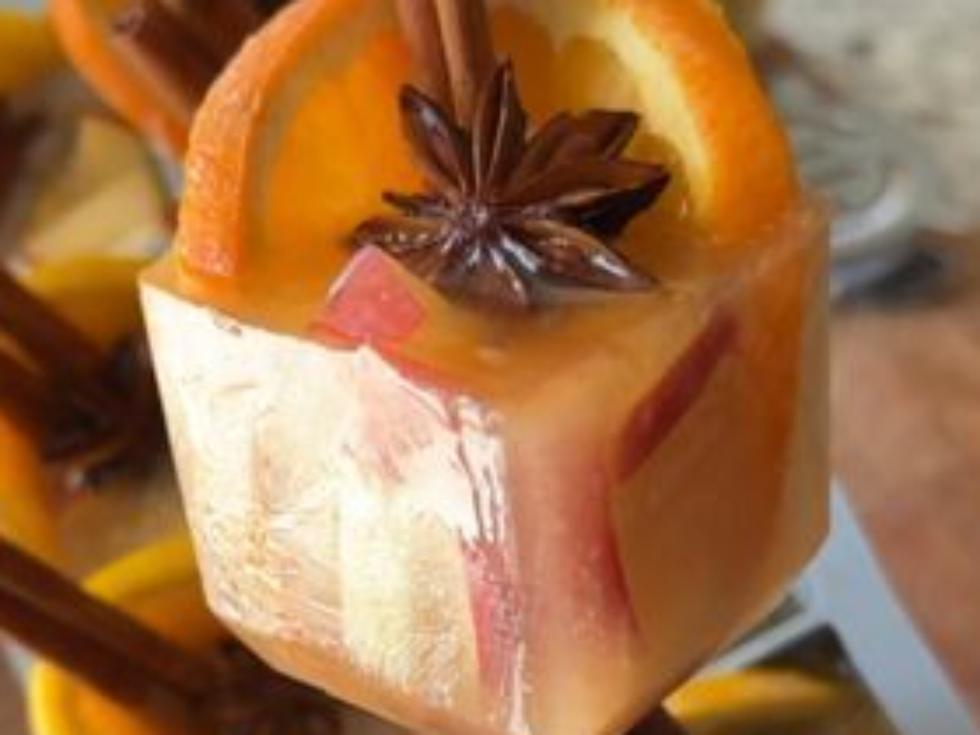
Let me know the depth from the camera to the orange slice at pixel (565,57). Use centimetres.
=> 29.5
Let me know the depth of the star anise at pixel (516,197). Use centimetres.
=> 28.1
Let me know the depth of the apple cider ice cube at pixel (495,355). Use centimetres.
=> 27.7
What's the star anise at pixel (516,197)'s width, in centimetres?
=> 2.4
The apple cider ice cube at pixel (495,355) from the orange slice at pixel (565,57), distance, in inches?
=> 1.4
